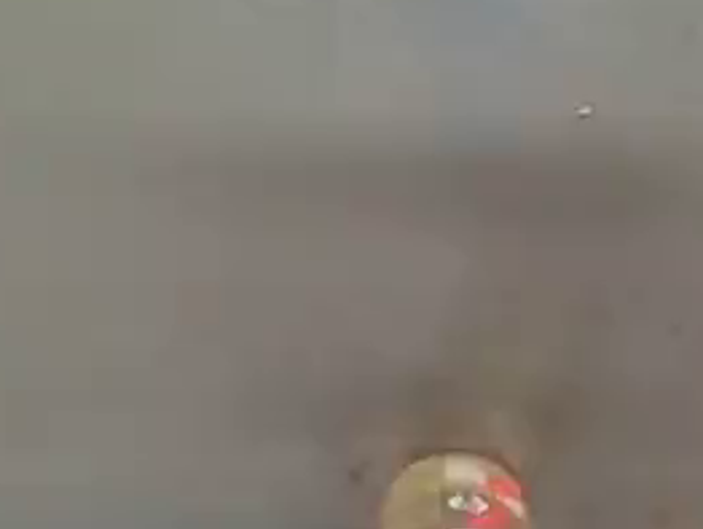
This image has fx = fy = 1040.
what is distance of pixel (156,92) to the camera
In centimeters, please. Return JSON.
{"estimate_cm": 46.1}
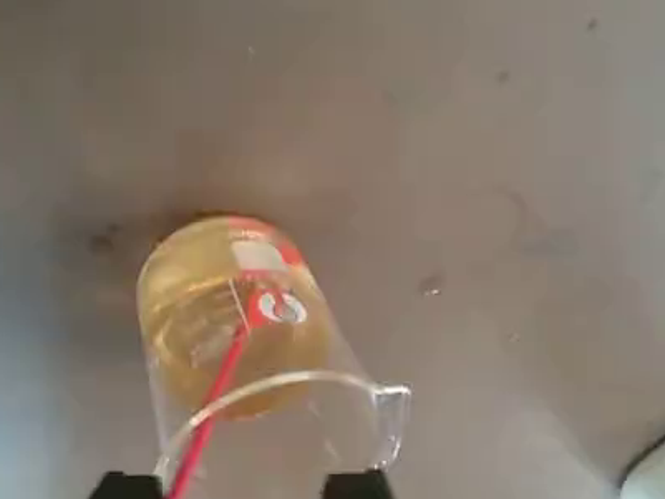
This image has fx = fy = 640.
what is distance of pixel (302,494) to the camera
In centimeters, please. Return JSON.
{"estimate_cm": 22.2}
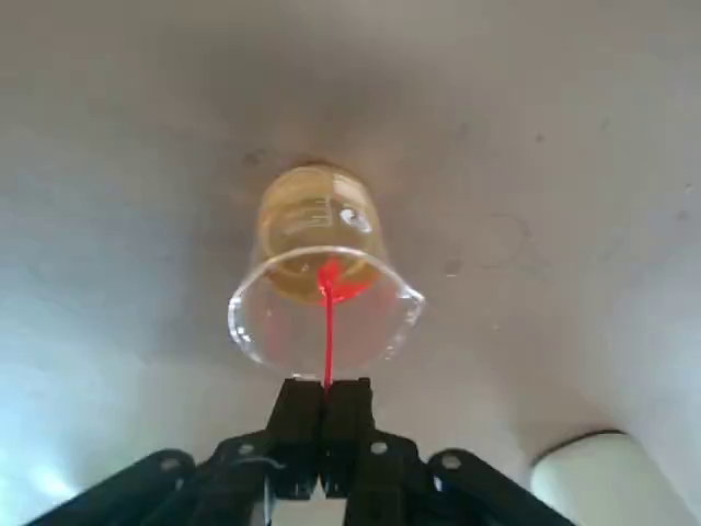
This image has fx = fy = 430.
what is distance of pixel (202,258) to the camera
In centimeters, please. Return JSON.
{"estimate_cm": 27.2}
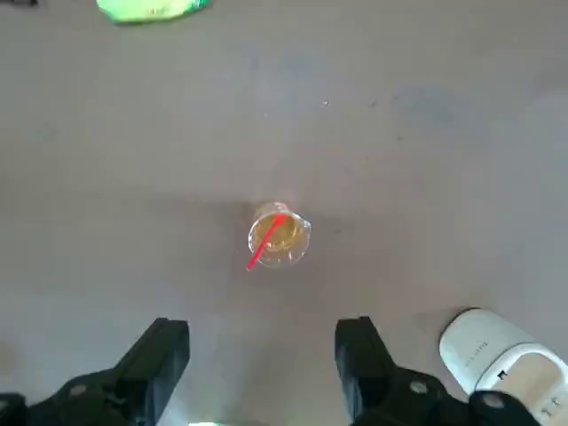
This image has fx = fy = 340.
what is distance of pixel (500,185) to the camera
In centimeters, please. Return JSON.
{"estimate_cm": 55.5}
